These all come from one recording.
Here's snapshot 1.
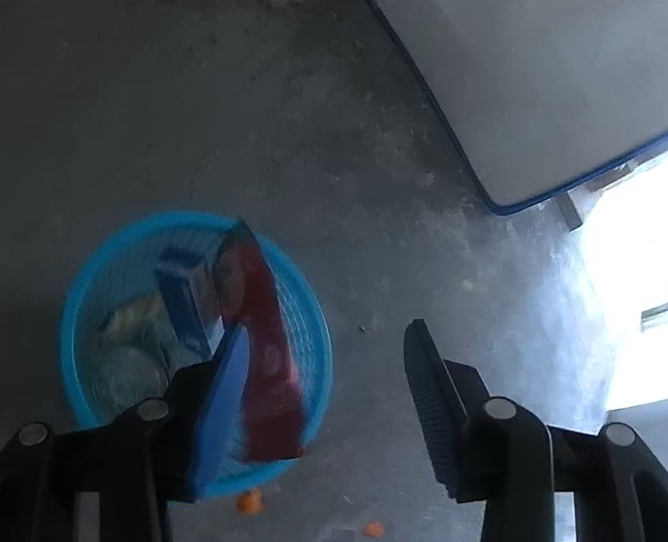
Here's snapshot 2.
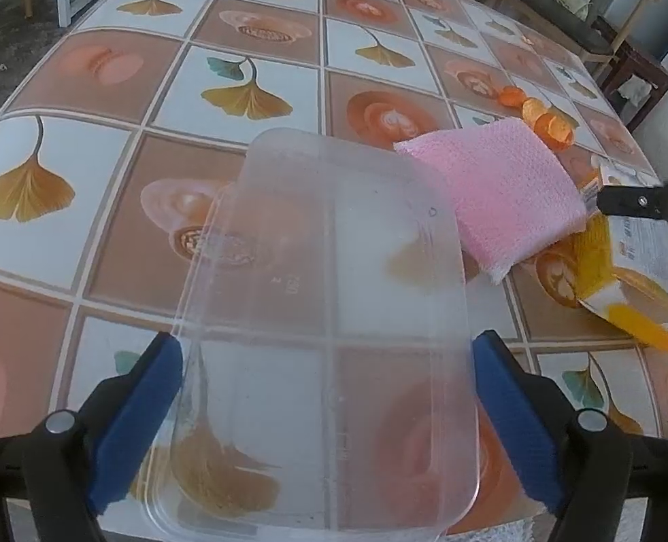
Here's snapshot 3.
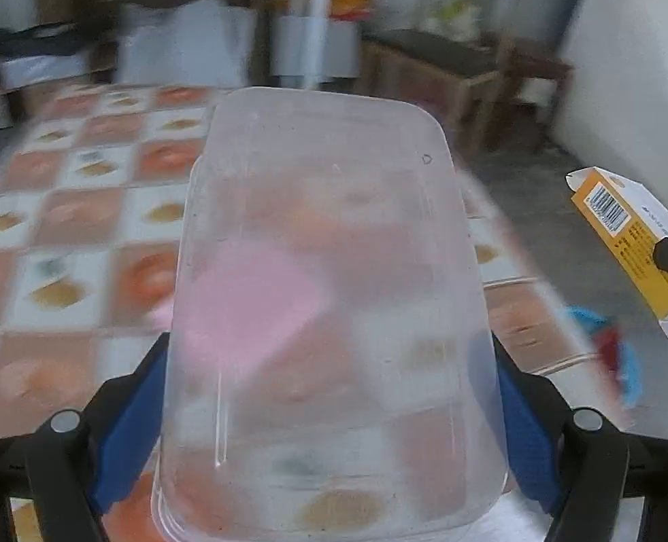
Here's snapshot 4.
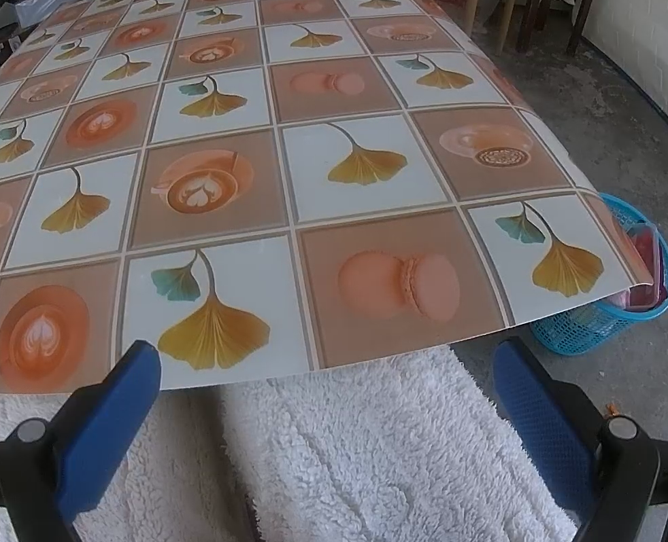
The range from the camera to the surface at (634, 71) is 49.1 inches.
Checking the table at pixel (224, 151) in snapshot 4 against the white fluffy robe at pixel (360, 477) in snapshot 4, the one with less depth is the white fluffy robe.
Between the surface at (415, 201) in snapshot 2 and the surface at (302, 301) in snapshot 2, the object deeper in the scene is the surface at (415, 201) in snapshot 2.
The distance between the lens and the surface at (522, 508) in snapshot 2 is 5.6 inches.
